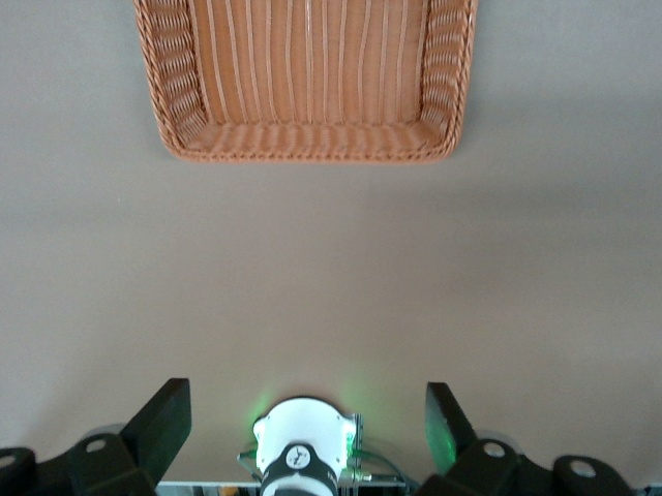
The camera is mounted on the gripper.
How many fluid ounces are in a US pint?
16 fluid ounces
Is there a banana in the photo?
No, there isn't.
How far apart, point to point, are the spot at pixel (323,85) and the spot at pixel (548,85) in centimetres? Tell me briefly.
27.7 cm or so.
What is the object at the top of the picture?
A brown woven basket
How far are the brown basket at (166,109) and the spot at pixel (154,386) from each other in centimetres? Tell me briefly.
Close to 49.2 cm.
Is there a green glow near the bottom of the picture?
Yes, there is a green glow near the bottom of the picture.
